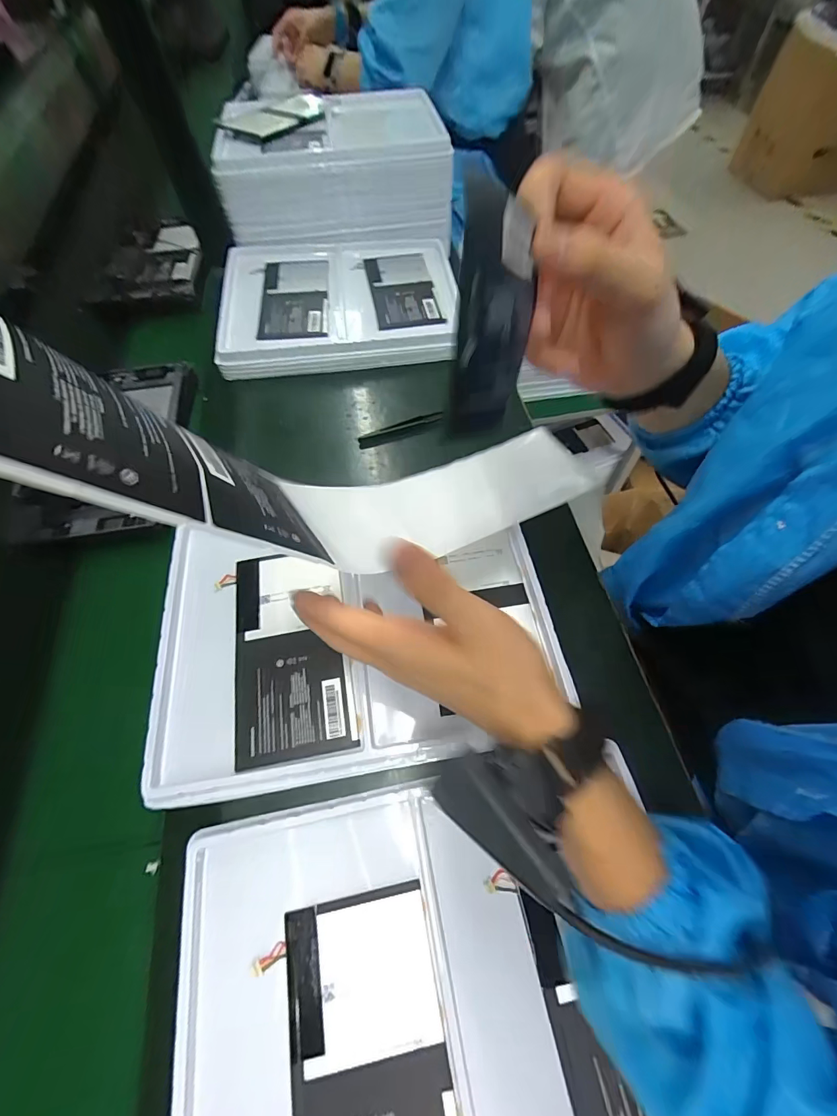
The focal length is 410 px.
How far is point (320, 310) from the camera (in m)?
0.566
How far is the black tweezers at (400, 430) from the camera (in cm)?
49.7
